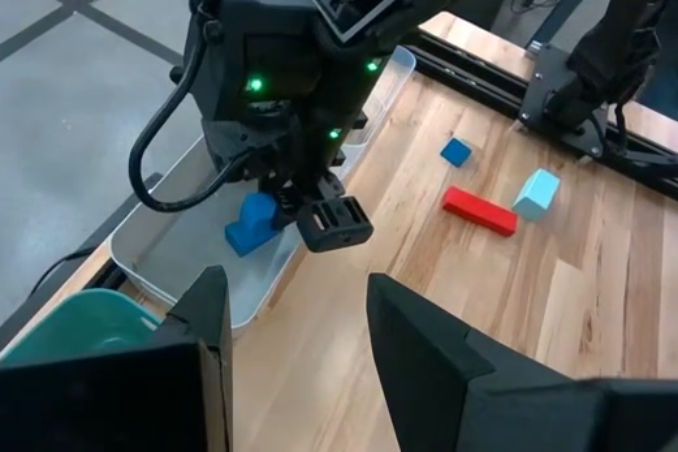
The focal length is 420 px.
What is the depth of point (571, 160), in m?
0.601
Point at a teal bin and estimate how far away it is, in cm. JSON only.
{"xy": [99, 322], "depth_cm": 36.5}
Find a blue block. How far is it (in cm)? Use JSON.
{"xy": [532, 202], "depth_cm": 51.5}
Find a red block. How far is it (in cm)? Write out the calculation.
Location: (466, 205)
Edges: (444, 196), (515, 227)
Size in pixels = √((515 − 444)² + (227 − 196)²) = 77 px
Physical size ≈ 9.4 cm
Depth = focal length × physical size / size in pixels = 420 × 9.4 / 77 = 51.3 cm
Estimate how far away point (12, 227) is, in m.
1.276
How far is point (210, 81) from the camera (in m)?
0.249
